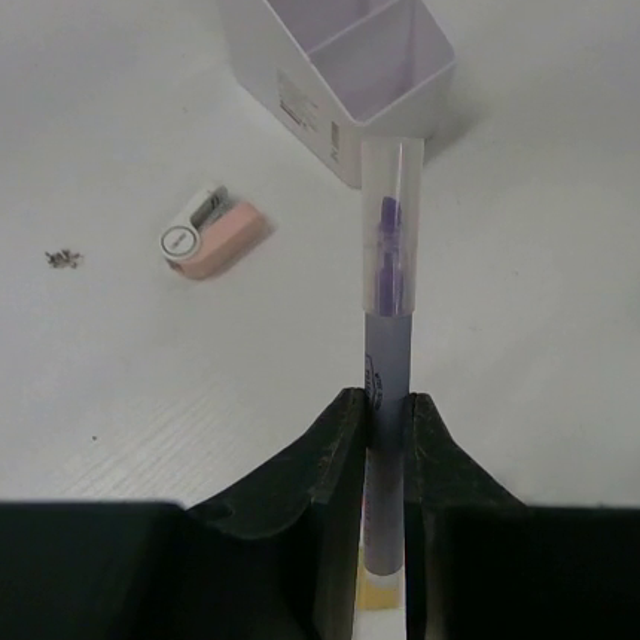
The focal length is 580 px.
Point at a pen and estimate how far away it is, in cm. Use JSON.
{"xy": [392, 161], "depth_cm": 12.4}
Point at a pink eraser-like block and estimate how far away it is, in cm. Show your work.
Pixel: (240, 228)
Endpoints: (182, 273), (260, 213)
Span in pixels = sqrt((260 - 182)^2 + (273 - 213)^2) = 98 px
Actual span ≈ 6.3 cm
Distance = focal length * actual span / span in pixels = 580 * 6.3 / 98 = 37.3 cm
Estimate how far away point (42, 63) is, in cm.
42.8
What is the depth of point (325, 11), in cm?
39.8
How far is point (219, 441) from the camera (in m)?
0.348
